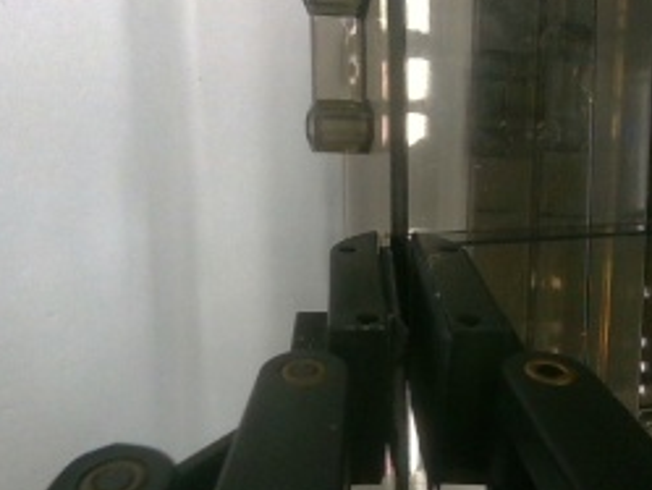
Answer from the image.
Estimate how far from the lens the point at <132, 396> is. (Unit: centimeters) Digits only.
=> 17.9
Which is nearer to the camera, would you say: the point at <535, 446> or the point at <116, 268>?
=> point at <535, 446>
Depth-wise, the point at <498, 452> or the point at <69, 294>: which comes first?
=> point at <498, 452>
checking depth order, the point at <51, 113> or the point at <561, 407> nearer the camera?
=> point at <561, 407>
